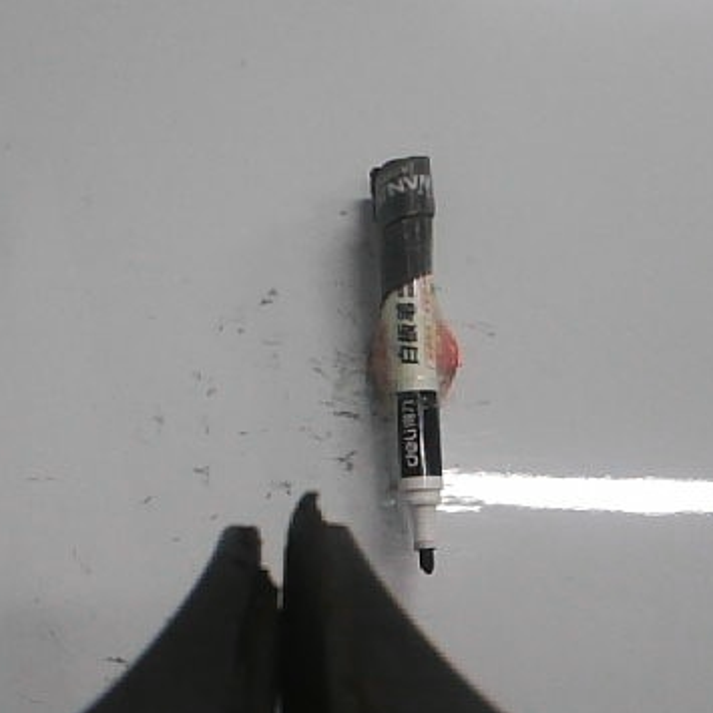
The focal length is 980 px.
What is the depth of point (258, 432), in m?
0.345
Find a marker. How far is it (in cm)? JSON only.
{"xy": [416, 350], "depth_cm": 32.0}
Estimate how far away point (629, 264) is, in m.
0.350
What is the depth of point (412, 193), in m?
0.324
